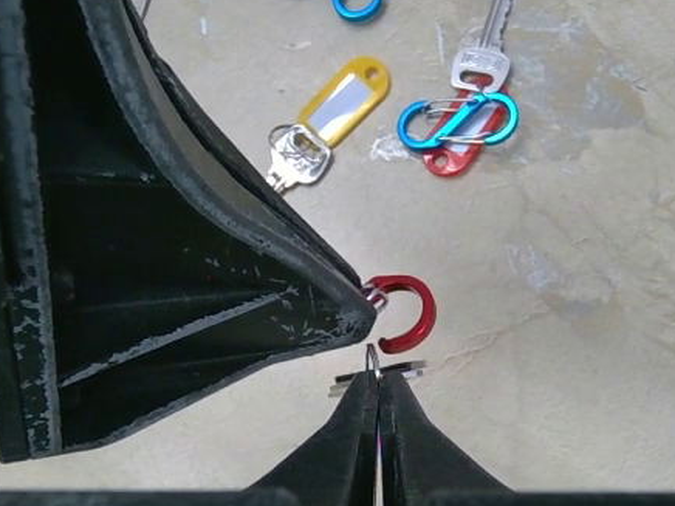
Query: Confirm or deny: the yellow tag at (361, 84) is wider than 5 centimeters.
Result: No
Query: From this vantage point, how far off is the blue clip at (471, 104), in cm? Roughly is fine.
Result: Approx. 26 centimeters
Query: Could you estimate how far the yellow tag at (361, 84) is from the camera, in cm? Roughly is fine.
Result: Approx. 27 centimeters
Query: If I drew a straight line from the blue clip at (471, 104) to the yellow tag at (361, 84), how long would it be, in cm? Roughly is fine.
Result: Approx. 5 centimeters
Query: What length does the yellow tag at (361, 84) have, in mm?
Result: Approx. 43 millimeters
